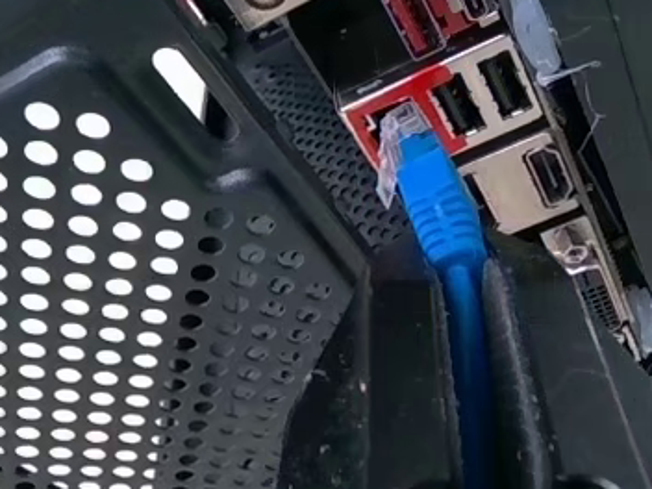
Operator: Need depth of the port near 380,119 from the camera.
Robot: approx. 11.4 cm
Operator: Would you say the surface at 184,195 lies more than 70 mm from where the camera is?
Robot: yep
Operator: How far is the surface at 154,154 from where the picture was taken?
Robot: approx. 11.6 cm
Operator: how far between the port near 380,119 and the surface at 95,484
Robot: approx. 11.5 cm
